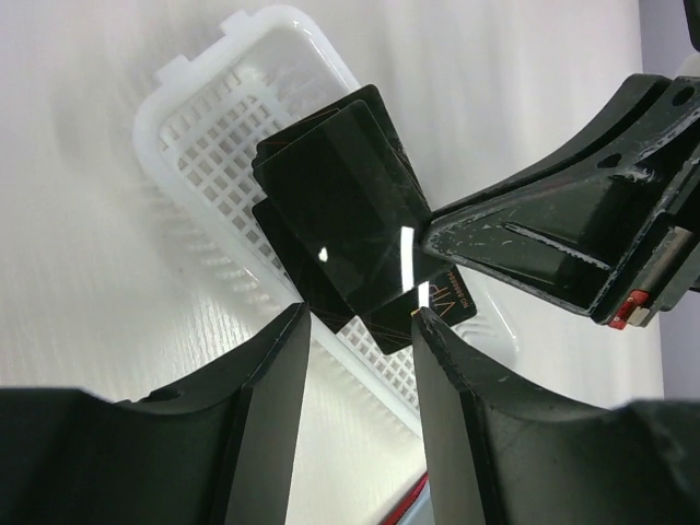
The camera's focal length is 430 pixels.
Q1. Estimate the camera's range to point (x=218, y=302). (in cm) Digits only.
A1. 20.3

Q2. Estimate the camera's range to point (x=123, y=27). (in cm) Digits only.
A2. 17.9

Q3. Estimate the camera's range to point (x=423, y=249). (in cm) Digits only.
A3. 19.2

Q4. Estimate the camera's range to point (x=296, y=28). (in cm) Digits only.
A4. 19.0

